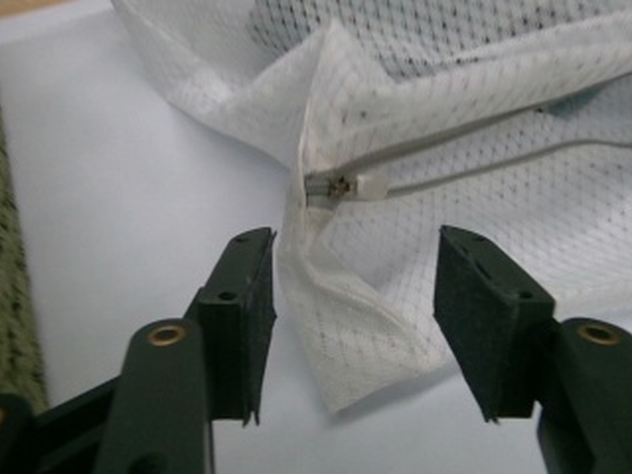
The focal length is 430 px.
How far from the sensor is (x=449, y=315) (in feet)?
0.303

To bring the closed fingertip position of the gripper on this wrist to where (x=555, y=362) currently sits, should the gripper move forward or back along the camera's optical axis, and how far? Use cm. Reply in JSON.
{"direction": "back", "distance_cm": 4.8}

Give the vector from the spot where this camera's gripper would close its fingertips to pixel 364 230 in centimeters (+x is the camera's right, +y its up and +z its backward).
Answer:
(1.2, 1.0, -7.3)

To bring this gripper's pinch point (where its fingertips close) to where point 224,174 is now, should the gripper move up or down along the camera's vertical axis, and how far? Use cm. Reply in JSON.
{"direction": "up", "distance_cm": 4.1}

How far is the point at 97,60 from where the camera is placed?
30.0cm

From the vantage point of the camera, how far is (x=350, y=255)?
181 millimetres

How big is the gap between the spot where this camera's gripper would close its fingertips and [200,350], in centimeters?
5.6

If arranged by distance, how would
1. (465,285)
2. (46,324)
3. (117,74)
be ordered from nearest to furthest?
(465,285) → (46,324) → (117,74)

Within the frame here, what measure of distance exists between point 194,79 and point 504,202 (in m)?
0.183

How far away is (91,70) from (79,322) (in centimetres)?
19.9

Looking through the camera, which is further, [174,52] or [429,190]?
[174,52]

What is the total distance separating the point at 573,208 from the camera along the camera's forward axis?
197 mm

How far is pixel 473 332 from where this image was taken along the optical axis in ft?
0.269

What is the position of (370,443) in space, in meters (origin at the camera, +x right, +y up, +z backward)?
(0.019, -0.071, -0.147)

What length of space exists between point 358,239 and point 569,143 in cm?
11.2

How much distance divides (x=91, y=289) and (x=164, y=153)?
8.9 cm

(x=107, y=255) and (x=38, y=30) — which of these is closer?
(x=107, y=255)

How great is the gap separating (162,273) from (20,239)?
74mm

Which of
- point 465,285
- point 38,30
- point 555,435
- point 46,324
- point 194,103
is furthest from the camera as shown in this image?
point 38,30

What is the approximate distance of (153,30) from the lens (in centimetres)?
24.7

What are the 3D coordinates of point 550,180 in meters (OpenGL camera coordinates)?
(0.109, 0.026, -0.199)

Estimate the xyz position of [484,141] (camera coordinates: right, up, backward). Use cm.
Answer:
(7.7, 4.4, -19.7)

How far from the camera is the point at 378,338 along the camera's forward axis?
0.157 m

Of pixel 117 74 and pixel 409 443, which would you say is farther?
pixel 117 74

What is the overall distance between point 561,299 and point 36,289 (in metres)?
0.223

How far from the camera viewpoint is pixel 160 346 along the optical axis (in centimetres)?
6.6

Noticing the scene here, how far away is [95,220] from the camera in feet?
0.690
